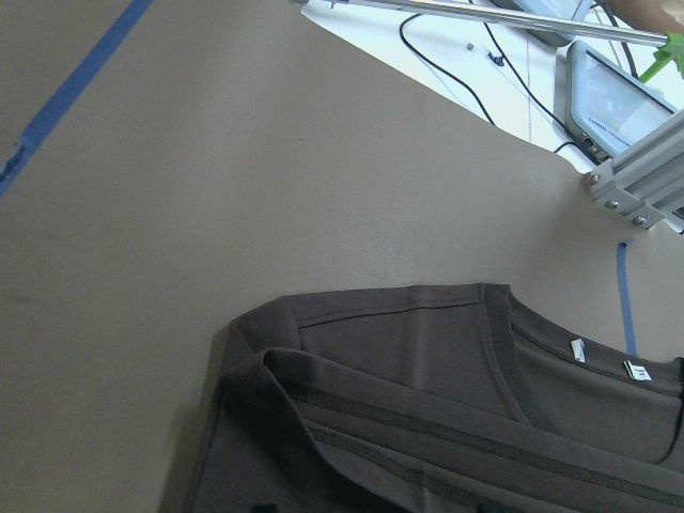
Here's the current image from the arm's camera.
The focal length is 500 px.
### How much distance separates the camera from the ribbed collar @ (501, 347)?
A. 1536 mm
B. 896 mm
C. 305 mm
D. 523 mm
C. 305 mm

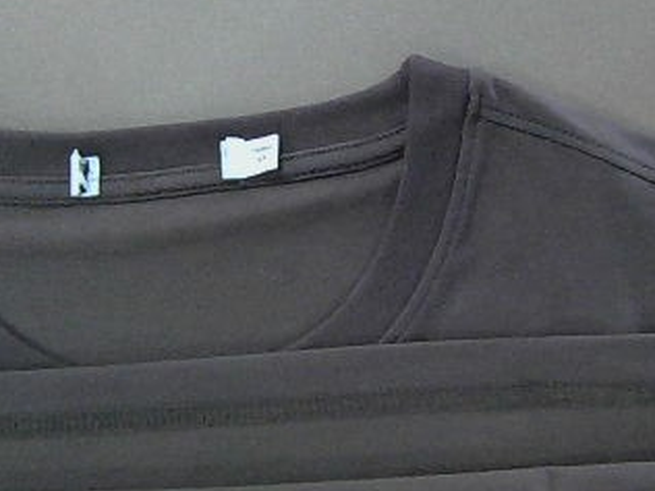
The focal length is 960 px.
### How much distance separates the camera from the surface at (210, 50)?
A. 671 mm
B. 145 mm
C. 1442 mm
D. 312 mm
D. 312 mm

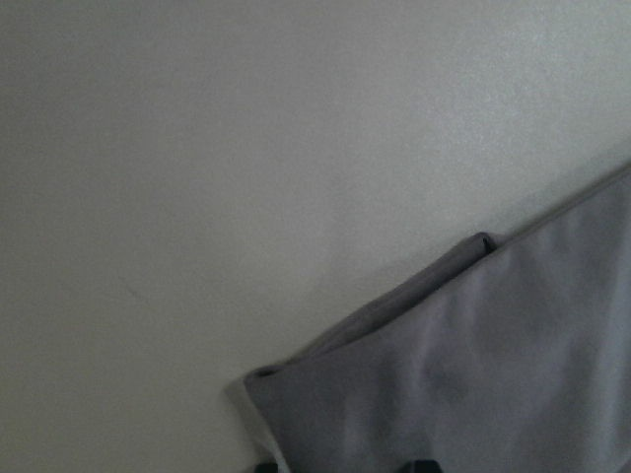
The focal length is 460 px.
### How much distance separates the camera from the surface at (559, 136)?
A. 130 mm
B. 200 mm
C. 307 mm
B. 200 mm

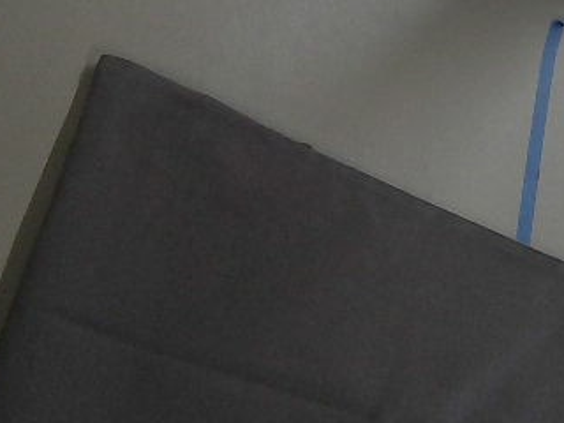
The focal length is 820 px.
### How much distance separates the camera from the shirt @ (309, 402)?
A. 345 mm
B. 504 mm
A. 345 mm

